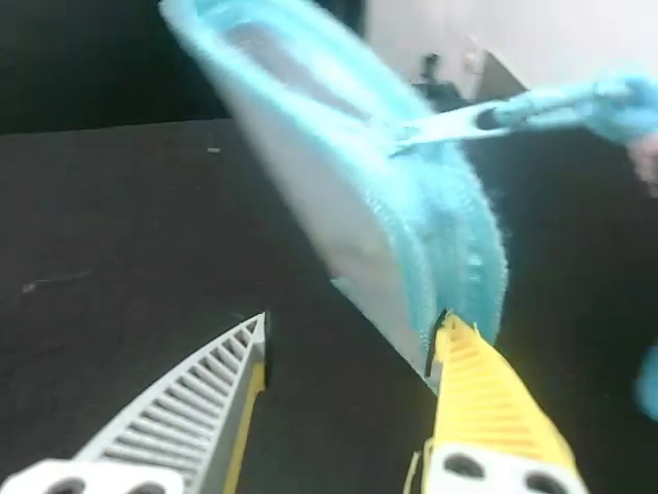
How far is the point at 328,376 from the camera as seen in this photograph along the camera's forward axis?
0.286 metres

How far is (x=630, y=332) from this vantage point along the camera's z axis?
308 mm

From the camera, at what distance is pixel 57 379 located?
28.6 centimetres

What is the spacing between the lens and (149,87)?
652 millimetres

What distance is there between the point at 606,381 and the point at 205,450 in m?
0.280

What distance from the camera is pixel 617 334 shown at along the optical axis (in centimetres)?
30.6

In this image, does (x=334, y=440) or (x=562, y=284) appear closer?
(x=334, y=440)

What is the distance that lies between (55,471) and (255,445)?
200mm

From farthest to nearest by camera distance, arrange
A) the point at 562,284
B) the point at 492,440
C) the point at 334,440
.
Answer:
the point at 562,284 → the point at 334,440 → the point at 492,440

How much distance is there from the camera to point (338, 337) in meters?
0.306

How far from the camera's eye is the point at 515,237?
1.213 feet

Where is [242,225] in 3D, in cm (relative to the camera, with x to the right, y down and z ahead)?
(-6.1, -1.2, 37.9)

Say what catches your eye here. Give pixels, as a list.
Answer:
- pouch (339,195)

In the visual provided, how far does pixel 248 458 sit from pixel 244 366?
167mm

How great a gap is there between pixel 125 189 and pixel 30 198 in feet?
0.264

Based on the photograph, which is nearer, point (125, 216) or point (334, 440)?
point (334, 440)

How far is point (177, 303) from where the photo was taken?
1.067ft

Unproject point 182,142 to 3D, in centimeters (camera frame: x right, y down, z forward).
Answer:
(-13.4, -9.7, 46.3)
